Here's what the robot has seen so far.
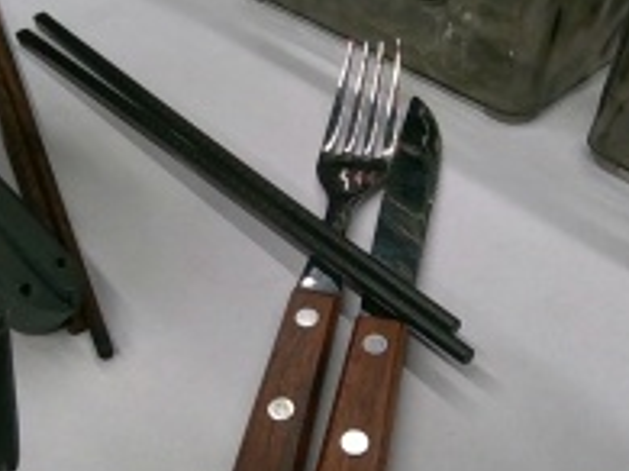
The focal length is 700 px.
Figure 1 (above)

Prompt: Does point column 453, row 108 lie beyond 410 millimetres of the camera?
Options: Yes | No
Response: No

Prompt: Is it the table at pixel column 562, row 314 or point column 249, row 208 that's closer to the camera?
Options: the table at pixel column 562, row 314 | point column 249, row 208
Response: the table at pixel column 562, row 314

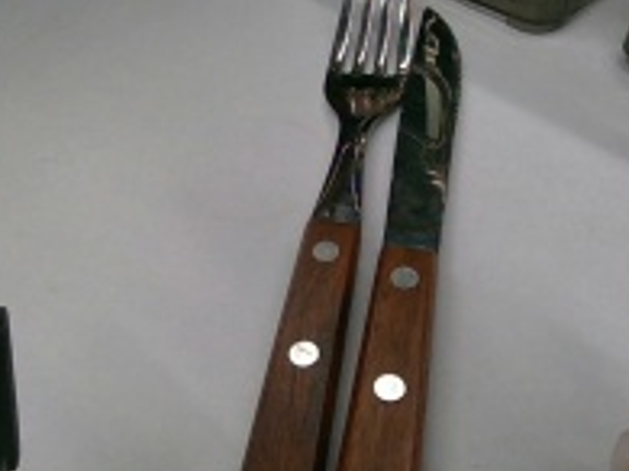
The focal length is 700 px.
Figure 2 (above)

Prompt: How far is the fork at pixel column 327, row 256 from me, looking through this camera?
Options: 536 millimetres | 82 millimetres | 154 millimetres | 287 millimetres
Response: 154 millimetres

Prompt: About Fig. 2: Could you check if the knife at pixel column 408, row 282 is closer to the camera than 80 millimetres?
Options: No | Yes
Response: No

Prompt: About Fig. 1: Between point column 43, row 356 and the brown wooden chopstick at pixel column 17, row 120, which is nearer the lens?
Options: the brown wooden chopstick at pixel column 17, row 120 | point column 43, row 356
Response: point column 43, row 356

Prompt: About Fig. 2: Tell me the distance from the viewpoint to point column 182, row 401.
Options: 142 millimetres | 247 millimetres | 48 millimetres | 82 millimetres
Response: 142 millimetres

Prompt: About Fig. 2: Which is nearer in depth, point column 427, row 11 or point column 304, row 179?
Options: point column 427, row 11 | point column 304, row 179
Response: point column 304, row 179

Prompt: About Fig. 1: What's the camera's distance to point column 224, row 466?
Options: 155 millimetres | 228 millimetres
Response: 155 millimetres

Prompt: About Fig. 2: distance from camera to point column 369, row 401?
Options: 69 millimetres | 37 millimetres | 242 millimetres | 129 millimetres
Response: 129 millimetres

